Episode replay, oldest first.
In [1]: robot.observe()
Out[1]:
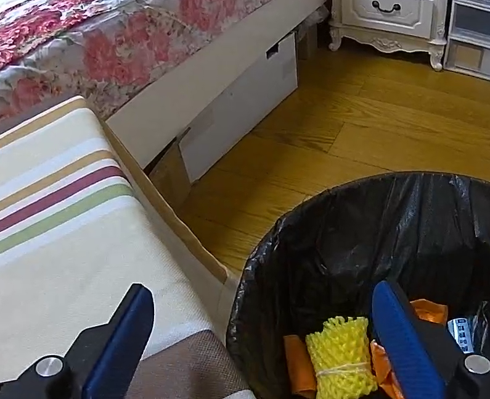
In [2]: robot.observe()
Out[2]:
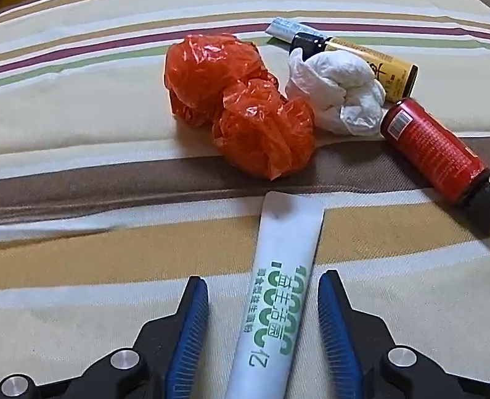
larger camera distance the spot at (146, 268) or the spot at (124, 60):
the spot at (124, 60)
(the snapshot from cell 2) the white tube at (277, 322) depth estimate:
11.5 cm
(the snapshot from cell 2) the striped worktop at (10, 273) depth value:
12.9 cm
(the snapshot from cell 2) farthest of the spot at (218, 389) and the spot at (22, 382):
the spot at (218, 389)
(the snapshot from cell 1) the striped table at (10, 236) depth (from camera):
19.2 cm
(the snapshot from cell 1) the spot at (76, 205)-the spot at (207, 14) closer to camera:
the spot at (76, 205)
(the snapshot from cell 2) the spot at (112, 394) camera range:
6.8 cm
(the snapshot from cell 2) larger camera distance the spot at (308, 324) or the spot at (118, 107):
the spot at (118, 107)
